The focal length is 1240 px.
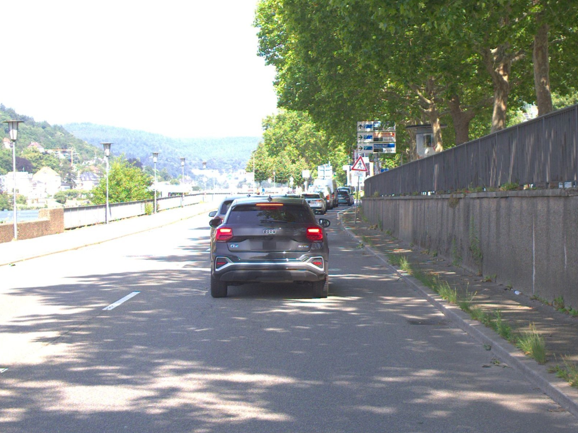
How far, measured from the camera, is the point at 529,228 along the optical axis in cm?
1764

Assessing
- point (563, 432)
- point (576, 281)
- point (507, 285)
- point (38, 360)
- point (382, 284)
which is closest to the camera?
point (563, 432)

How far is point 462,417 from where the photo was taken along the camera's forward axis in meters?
8.74

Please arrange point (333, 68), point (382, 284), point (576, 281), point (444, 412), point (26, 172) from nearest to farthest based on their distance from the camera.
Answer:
1. point (444, 412)
2. point (576, 281)
3. point (382, 284)
4. point (26, 172)
5. point (333, 68)

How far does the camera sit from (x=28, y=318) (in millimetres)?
16044

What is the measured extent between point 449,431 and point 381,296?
11.2 m

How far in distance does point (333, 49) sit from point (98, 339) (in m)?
37.4

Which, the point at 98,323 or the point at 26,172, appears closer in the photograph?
the point at 98,323

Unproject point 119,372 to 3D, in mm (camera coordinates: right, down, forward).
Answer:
(-1489, 1360, 10911)

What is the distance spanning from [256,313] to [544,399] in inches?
292

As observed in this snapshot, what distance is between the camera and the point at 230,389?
995 centimetres

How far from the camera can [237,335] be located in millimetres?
13870

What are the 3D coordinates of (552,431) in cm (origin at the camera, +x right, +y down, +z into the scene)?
(172, 139, 808)

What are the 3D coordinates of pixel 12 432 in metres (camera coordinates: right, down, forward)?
(-1.81, 1.40, 8.16)

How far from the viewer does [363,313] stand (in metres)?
16.5

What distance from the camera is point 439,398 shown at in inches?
377

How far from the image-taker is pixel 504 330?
12879 millimetres

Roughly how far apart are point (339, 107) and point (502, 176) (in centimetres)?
4067

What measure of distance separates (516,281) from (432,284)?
1670 millimetres

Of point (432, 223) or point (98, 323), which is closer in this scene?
point (98, 323)

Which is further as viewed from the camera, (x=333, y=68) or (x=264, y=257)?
(x=333, y=68)

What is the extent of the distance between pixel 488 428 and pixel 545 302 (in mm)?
8277

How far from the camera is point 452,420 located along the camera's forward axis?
8.53 meters
